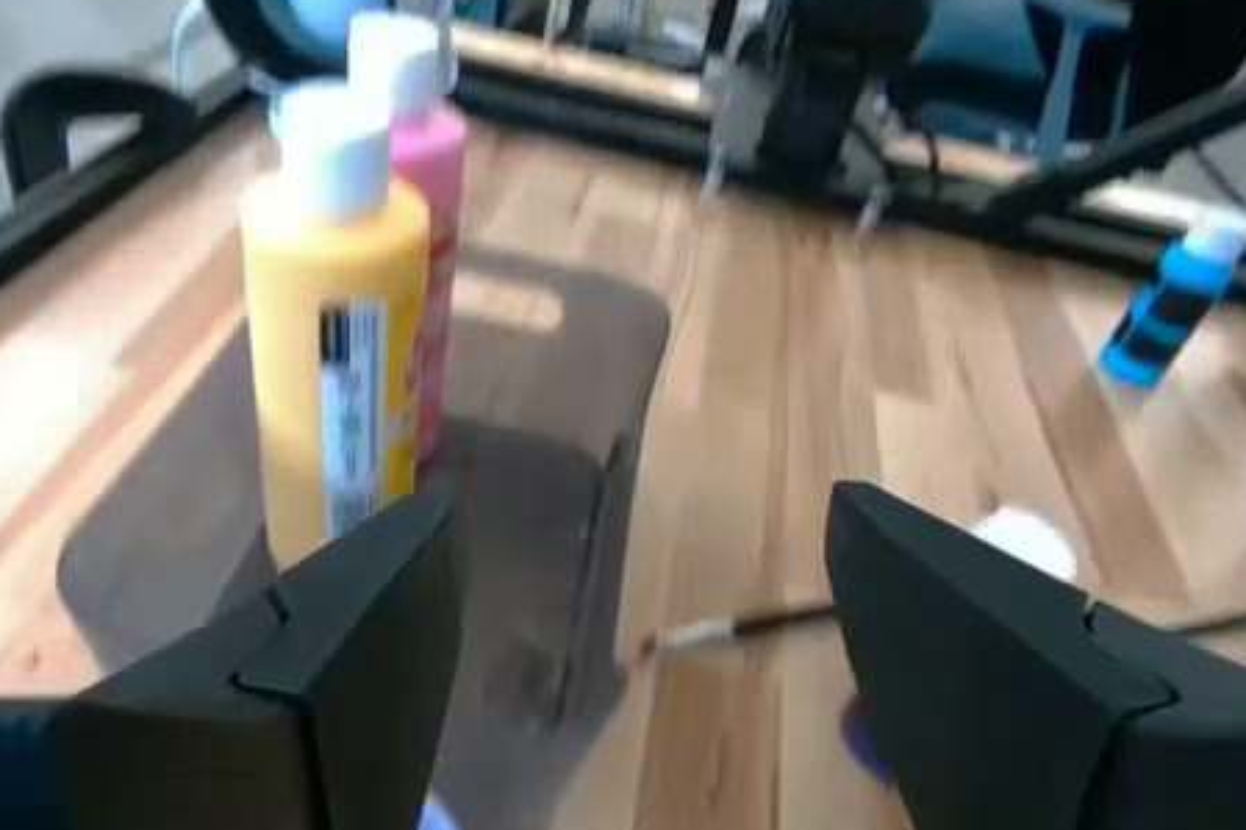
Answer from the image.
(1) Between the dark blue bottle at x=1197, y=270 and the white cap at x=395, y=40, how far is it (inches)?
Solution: 16.9
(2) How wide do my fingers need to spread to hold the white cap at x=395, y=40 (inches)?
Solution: 1.2
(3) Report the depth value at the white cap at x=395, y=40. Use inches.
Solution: 10.8
